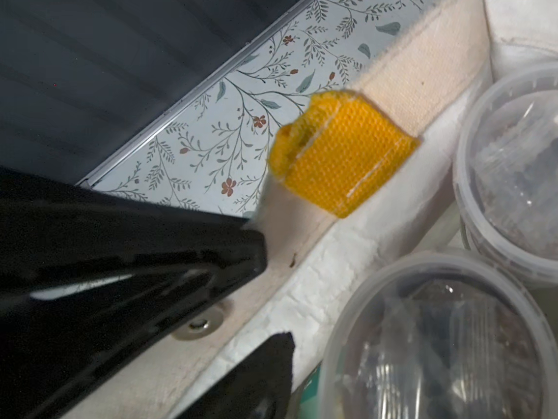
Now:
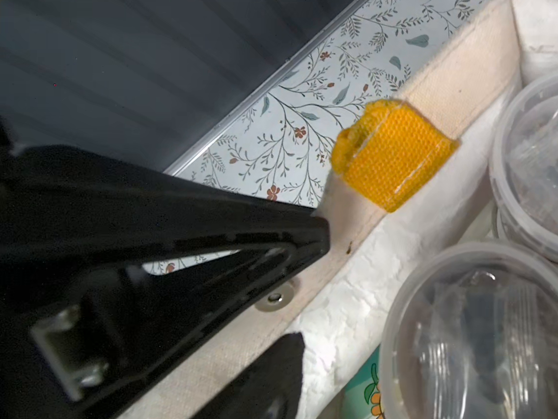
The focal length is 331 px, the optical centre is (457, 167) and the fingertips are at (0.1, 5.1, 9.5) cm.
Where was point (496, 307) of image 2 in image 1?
[452, 323]
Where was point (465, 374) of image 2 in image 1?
[416, 399]
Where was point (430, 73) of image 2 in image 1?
[389, 61]
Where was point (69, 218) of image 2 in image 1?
out of view
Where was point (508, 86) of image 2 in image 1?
[475, 80]
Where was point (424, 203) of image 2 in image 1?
[381, 206]
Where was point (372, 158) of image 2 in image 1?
[320, 158]
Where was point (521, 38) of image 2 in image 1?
[492, 28]
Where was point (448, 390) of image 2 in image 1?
[397, 417]
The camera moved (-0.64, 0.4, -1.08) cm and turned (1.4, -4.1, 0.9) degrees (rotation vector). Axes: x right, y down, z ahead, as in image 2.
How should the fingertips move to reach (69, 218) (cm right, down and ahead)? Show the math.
In image 1: out of view, so can't triangulate
Estimated depth: about 7.5 cm
Right of the camera = (x - centre x) * depth / focal length = (69 - 457) * 7.5 / 331 = -8.8 cm
Down from the camera = (y - centre y) * depth / focal length = (218 - 167) * 7.5 / 331 = 1.2 cm
From the fingertips = (right, down, depth) - fingertips = (-8.8, 1.2, 7.5) - (0.1, 5.1, 9.5) = (-8.9, -3.9, -2.0) cm
Between the fingers? no
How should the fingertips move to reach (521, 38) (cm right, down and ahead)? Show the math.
In image 1: (492, 28)
Lens distortion: small
Without the rotation = (492, 28) rotated by (-1.4, 4.1, -0.9) degrees = (514, 35)
Shift in x = 514 - 521 = -7 px, too small to triangulate
Estimated depth: about 11.3 cm
Right of the camera: about 2.2 cm
Down from the camera: about -4.1 cm
From the fingertips = (right, down, depth) - fingertips = (2.2, -4.1, 11.3) - (0.1, 5.1, 9.5) = (2.1, -9.2, 1.8) cm
Between the fingers? no
